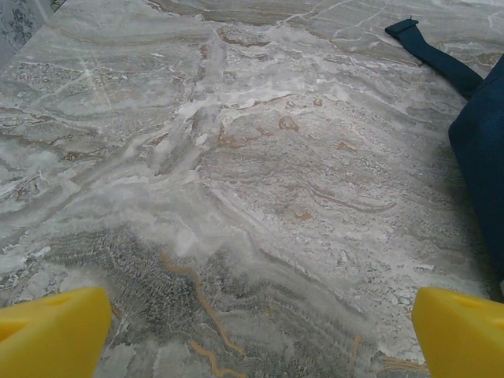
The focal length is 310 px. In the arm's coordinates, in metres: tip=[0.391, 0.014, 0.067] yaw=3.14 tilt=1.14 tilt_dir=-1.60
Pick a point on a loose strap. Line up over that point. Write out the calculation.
Loose strap: pixel (438, 55)
Spot straight below the gripper: (249, 343)
Error right in the picture ≈ 0.162 m
Error up in the picture ≈ 0.226 m
Picture right, in the arm's axes = (cos(yaw), sin(yaw)) = (cos(3.14), sin(3.14)) = (-1.000, 0.002)
Picture up, in the arm's axes = (-sin(yaw), cos(yaw)) = (-0.002, -1.000)
Move = error right × picture right + error up × picture up = 0.162 × (-1.000, 0.002) + 0.226 × (-0.002, -1.000) = (-0.162, -0.226) m
Target = tip + move = (0.391, 0.014) + (-0.162, -0.226) = (0.229, -0.212) m
Length of the move = √((-0.162)² + (-0.226)²) = 0.278 m
Already lined up (within 0.02 m)? 0.278 ≥ 0.02, so no
